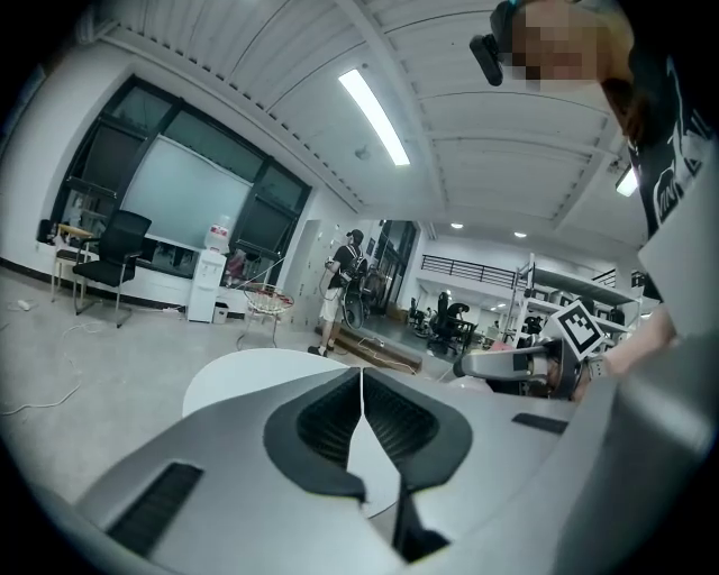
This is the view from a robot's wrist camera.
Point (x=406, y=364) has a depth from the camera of 2.375m.
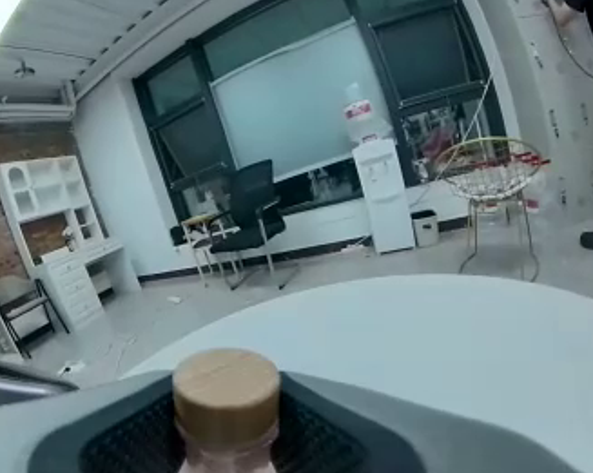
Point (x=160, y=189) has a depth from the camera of 2.952m.
